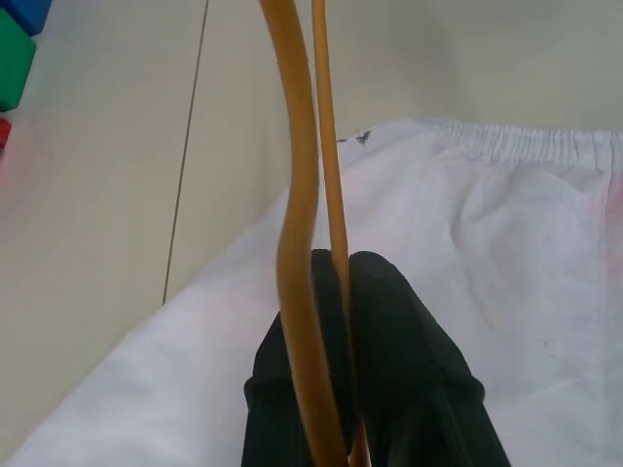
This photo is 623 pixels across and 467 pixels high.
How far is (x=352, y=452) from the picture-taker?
6.4 centimetres

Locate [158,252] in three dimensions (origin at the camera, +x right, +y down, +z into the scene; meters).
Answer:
(-0.107, 0.012, 0.267)

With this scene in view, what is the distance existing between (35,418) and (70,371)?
0.03m

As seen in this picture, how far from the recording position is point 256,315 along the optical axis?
0.695 feet

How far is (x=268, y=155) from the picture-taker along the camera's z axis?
28.5 cm

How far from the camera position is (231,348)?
0.21 meters

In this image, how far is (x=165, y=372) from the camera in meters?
0.21

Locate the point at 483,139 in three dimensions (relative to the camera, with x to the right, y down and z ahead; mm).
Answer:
(107, -60, 238)

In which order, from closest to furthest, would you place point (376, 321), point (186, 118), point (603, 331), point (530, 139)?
point (376, 321) → point (603, 331) → point (530, 139) → point (186, 118)

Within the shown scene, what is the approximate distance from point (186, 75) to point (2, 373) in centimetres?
27.5

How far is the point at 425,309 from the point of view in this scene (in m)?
0.07

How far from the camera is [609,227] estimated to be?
205 mm

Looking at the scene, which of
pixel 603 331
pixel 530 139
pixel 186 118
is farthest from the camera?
pixel 186 118

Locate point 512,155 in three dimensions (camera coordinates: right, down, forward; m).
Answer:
(0.123, -0.049, 0.232)

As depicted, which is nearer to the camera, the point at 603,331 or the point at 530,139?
the point at 603,331

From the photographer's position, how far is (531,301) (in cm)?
19.3

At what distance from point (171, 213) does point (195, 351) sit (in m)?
0.11

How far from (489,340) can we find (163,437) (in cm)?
17.6

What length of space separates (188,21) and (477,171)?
13.05 inches

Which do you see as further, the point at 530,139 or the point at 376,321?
the point at 530,139

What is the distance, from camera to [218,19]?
378 mm

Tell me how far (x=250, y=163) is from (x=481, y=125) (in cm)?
16.2

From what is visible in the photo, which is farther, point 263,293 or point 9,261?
point 9,261
